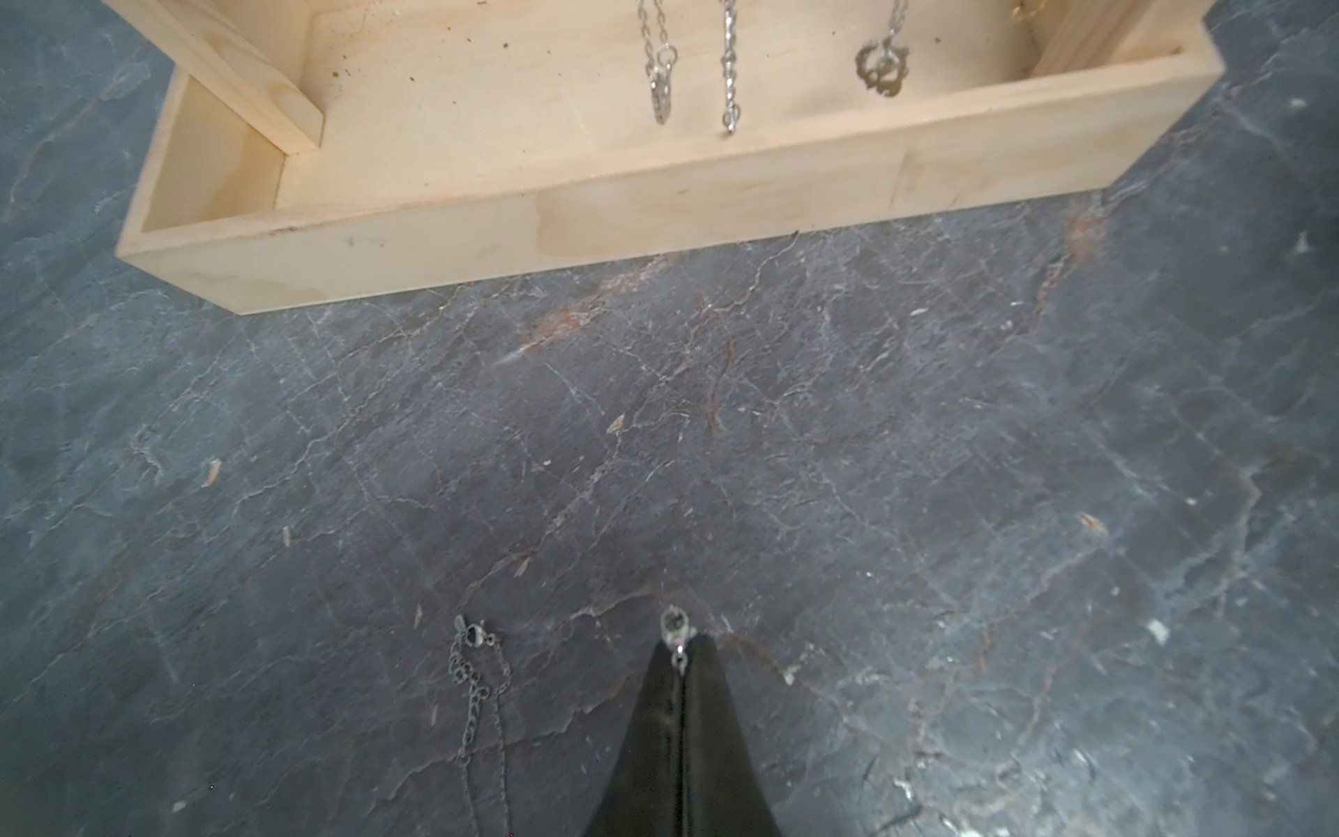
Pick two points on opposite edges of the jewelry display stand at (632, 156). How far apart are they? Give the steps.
Real span: about 30.3 cm
Edge pixels: (148, 156), (1139, 156)
Span in the image = 1139 - 148 = 991 px
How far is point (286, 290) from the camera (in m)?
0.161
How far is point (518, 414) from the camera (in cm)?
14.9
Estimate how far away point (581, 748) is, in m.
0.121
